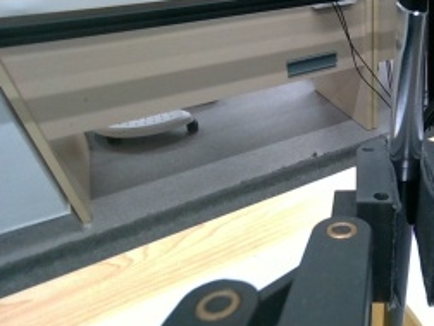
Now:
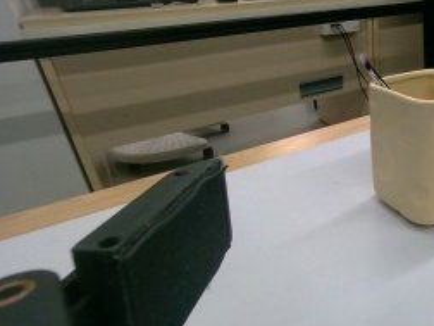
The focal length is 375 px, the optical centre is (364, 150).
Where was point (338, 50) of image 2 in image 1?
[331, 25]
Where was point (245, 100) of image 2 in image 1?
[224, 81]
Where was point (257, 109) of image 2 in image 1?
[238, 91]
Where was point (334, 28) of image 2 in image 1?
[327, 3]
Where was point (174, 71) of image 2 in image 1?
[140, 50]
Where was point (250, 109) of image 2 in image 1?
[230, 91]
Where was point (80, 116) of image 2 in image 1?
[31, 101]
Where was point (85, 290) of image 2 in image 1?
on the gripper
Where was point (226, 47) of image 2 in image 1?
[199, 22]
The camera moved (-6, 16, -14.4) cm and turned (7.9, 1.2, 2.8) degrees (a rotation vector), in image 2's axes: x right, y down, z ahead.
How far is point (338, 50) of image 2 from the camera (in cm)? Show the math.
Match in image 1: (331, 25)
Lens distortion: small
Corrected for the turn = (331, 25) rotated by (-7.9, -1.2, -2.8) degrees = (320, 82)
Parallax in y = 82 - 50 = 32 px
Pixels from centre = 82 - 150 = -68 px
Depth = (focal length · move down - pixels from centre · move ahead) / parallax = (375 · 16 - (-68) · (-14.4)) / 32 = (6000 - 979.2) / 32 = 5020.8 / 32 = 156.9 cm
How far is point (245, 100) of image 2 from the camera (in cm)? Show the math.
Match in image 1: (224, 81)
Lens distortion: small
Corrected for the turn = (224, 81) rotated by (-7.9, -1.2, -2.8) degrees = (215, 140)
Parallax in y = 140 - 100 = 40 px
Pixels from centre = 140 - 150 = -10 px
Depth = (focal length · move down - pixels from centre · move ahead) / parallax = (375 · 16 - (-10) · (-14.4)) / 40 = (6000 - 144) / 40 = 5856 / 40 = 146.4 cm
